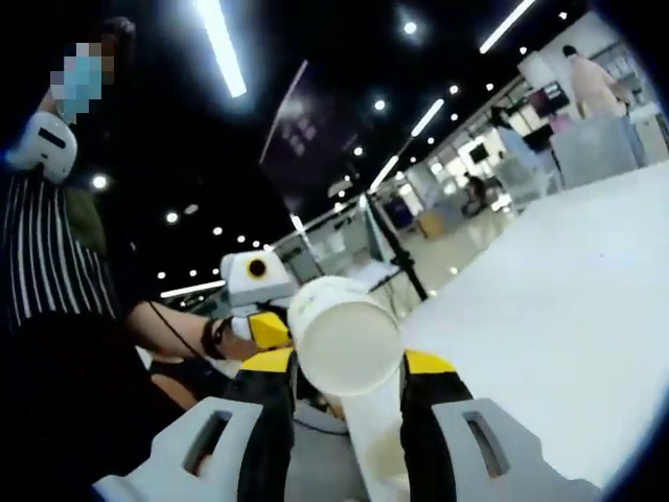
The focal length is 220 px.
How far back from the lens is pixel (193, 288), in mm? Close to 5296 millimetres.
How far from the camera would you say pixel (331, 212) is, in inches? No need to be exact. Pixel (331, 212) sits about 252 inches away.
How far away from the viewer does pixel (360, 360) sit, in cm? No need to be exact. That's 9 centimetres.
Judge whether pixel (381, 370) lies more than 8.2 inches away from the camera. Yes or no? No
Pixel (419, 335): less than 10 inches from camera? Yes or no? No
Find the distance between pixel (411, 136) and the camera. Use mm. About 4556 millimetres from the camera.
